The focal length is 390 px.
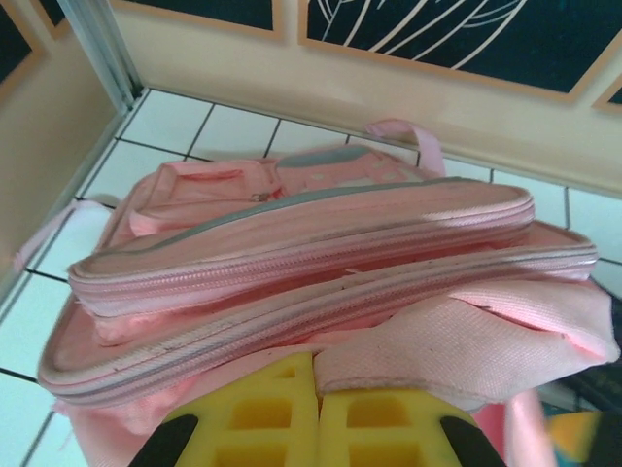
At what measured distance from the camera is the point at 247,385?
7.5 centimetres

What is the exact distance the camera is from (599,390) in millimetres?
376

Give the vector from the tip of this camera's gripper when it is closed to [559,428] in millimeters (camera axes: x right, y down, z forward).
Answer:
(167, 95, 162)

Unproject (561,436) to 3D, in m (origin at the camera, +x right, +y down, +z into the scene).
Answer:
(0.166, 0.132, 0.251)

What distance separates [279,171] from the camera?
0.474 meters

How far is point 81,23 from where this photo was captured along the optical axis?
1.556 ft

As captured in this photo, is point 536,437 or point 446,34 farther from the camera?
point 446,34

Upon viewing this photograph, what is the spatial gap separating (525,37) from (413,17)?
0.116 meters

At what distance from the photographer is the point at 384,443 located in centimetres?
5.9

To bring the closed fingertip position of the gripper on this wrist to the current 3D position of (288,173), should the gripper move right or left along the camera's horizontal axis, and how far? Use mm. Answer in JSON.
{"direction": "left", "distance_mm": 27}

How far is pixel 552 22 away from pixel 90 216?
0.545 metres

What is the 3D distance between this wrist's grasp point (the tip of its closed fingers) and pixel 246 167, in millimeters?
401

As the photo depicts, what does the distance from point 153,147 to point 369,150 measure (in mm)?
291

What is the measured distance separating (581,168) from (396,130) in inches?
9.94

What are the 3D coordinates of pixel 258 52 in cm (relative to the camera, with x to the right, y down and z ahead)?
(-6.5, -23.4, 48.8)

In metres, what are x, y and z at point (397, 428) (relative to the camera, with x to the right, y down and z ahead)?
(0.014, 0.031, 0.061)

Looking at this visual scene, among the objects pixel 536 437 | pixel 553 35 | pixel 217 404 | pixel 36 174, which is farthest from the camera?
pixel 36 174

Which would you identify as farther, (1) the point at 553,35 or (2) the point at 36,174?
(2) the point at 36,174

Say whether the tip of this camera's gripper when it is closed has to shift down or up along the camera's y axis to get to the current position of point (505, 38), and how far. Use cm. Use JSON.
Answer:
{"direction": "up", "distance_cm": 24.0}

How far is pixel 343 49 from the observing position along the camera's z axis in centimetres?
45.5

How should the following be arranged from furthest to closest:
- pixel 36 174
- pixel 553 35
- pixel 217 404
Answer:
pixel 36 174 > pixel 553 35 > pixel 217 404

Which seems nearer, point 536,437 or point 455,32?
point 536,437

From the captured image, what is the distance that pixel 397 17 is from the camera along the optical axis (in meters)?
0.407

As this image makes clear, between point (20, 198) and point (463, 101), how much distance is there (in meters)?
0.545

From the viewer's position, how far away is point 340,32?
1.438 feet

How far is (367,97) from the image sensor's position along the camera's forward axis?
1.657 feet

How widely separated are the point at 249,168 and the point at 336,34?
0.186 m
